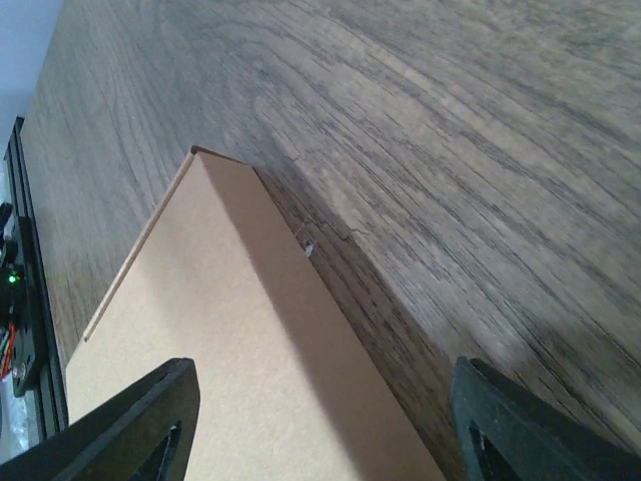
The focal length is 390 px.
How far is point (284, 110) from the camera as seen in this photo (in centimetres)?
17.4

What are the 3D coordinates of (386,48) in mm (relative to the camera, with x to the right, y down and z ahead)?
(25, -70, 141)

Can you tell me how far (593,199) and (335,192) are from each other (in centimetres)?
8.2

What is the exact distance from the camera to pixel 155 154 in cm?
25.3

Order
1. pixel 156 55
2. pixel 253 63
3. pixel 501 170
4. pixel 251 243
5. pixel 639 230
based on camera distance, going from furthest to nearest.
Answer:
pixel 156 55 → pixel 253 63 → pixel 251 243 → pixel 501 170 → pixel 639 230

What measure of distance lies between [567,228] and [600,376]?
36mm

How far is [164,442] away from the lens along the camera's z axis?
8.1 centimetres

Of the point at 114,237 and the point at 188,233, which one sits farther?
the point at 114,237

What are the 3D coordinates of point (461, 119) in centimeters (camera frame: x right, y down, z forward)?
(4.4, -3.7, 12.0)

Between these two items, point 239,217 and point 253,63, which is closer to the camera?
point 239,217

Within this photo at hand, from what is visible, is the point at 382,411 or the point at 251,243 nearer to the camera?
the point at 382,411

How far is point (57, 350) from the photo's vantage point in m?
0.336

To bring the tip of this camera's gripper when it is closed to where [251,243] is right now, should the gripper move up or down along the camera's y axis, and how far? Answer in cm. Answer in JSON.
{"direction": "up", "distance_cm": 3.4}

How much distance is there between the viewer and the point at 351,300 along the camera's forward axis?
139mm

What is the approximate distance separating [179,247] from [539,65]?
13.7 cm

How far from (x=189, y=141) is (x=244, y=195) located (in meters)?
0.091

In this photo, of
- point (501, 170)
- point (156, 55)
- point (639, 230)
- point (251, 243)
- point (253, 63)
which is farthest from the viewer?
point (156, 55)

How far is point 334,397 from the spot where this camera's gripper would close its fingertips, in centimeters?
1.3

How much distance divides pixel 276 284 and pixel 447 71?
0.088 m

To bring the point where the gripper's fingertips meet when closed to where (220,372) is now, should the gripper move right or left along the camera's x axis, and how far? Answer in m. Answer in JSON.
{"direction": "left", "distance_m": 0.034}

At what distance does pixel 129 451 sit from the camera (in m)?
0.063

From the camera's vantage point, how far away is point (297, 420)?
0.104m

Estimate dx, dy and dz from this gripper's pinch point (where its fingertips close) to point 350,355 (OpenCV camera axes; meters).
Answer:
(0.008, 0.002, 0.029)

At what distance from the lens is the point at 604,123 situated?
0.095 metres

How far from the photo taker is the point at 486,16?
0.387 ft

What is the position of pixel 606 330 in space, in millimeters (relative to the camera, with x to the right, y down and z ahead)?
(67, 21, 90)

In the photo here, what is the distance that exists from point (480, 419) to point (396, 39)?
124 mm
